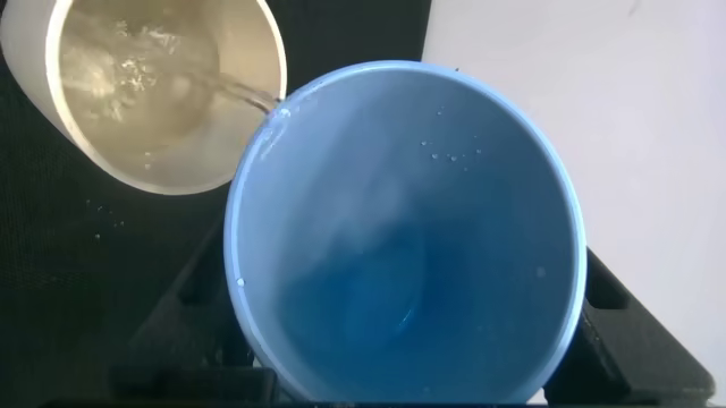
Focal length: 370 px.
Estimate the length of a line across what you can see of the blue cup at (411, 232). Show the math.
True span ~ 7.3 cm
Opposite edges: (224, 232), (582, 232)
Apparent span = 582 - 224 = 358 px
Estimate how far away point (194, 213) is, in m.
0.254
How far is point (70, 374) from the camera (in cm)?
22.1
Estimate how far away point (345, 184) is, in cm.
11.3
